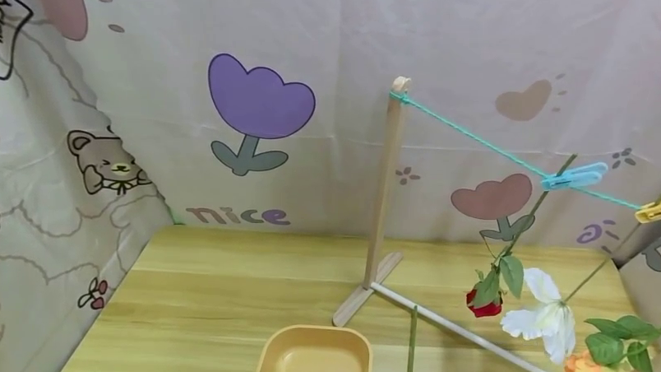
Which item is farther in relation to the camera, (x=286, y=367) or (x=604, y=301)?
(x=604, y=301)

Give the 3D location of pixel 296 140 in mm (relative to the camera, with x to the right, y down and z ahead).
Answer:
(-50, -77, 612)

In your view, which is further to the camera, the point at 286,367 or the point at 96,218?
the point at 96,218

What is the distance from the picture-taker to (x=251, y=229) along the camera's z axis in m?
0.861

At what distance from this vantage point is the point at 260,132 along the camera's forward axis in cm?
60.6

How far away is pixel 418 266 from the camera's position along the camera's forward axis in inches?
31.40

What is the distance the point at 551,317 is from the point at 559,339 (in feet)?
0.106

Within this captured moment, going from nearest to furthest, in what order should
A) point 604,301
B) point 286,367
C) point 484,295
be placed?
point 484,295 < point 286,367 < point 604,301

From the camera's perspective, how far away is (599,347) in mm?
408

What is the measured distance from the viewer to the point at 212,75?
0.552 m

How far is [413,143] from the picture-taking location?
58.6 centimetres

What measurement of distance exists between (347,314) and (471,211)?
1.046ft

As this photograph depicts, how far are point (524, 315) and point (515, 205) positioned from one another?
1.014ft

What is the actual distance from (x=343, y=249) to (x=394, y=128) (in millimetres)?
445

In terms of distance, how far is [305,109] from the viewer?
0.574 meters

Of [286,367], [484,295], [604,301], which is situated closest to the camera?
[484,295]

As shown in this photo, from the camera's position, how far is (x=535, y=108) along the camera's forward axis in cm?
53.3

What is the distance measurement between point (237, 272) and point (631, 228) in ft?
2.631

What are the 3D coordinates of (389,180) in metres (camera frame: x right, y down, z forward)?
(0.078, -0.008, 0.489)

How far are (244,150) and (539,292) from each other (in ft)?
1.646

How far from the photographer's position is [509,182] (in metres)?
0.640

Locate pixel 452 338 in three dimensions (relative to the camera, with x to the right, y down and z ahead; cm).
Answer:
(21.5, 29.8, 61.5)
